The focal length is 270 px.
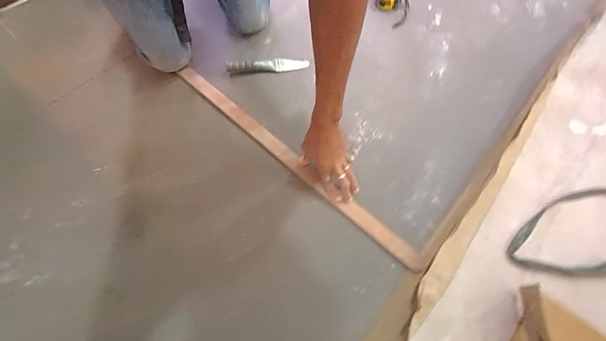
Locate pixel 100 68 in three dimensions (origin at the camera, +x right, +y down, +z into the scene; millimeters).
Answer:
(-481, -242, 640)

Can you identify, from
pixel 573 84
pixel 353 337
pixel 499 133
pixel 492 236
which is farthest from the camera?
pixel 573 84

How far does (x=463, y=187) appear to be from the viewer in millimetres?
544

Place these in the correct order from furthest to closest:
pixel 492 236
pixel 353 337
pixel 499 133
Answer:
pixel 499 133 > pixel 492 236 > pixel 353 337

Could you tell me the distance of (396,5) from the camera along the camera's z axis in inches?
29.60

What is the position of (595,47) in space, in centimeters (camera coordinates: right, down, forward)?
(85.1, -35.9, 78.5)

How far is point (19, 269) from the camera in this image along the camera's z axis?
471mm

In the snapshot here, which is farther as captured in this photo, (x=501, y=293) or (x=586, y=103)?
(x=586, y=103)

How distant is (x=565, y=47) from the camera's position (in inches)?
26.82

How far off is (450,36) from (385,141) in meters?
0.38

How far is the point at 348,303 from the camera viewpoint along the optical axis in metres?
0.49

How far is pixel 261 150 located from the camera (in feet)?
1.92

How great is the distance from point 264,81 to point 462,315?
633 mm

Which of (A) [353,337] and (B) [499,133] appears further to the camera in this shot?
(B) [499,133]

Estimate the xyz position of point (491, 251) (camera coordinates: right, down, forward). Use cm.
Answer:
(35.8, 15.3, 51.1)

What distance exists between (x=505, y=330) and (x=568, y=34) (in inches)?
29.82

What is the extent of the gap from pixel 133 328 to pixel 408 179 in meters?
0.56

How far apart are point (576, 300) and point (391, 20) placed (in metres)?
0.74

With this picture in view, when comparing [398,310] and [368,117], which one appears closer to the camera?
[398,310]

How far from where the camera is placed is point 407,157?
0.59m

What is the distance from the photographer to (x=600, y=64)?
73.6 cm

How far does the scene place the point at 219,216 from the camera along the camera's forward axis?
539 millimetres

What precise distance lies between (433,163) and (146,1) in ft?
2.13
